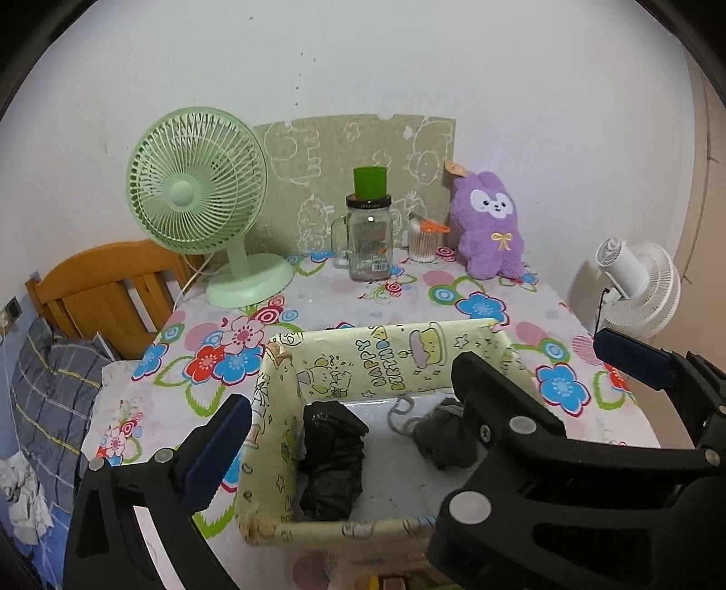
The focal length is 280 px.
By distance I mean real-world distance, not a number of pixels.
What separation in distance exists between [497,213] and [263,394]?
479mm

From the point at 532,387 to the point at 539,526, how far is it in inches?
6.25

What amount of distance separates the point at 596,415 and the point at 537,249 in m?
0.51

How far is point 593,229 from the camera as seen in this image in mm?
573

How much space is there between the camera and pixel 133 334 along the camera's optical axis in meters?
0.65

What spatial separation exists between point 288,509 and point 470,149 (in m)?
0.63

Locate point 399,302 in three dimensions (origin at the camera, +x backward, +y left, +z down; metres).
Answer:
(-0.428, -0.052, -0.023)

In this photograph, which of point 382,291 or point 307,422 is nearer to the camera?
point 307,422

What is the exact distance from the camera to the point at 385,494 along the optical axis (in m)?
0.20

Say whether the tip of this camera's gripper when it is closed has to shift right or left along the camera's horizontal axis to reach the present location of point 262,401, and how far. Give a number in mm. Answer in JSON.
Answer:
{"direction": "left", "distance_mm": 70}

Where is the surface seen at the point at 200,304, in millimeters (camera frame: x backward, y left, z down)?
(-448, 304, -24)

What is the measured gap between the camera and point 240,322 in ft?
1.31

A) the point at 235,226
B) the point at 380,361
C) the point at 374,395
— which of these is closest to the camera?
the point at 380,361

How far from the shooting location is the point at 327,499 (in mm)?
169

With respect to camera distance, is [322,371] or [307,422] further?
[322,371]

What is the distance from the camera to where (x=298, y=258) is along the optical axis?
1.861 ft

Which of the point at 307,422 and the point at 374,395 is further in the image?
the point at 374,395

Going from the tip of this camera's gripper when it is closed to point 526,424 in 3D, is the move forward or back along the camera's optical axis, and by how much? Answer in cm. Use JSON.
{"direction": "back", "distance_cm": 7.3}

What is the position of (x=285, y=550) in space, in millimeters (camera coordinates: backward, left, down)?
(-101, 42, 120)

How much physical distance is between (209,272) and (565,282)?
37.47 inches

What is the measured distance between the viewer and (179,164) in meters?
0.25

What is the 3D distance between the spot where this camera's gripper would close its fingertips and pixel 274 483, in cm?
9.7

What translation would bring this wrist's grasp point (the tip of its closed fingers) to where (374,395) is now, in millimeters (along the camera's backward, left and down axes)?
(-131, -8, 41)

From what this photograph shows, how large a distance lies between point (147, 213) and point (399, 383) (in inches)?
15.74

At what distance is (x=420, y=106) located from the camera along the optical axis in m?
0.41

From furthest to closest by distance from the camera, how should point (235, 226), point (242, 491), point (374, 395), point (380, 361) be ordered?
1. point (235, 226)
2. point (374, 395)
3. point (380, 361)
4. point (242, 491)

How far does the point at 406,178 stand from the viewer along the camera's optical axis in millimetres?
508
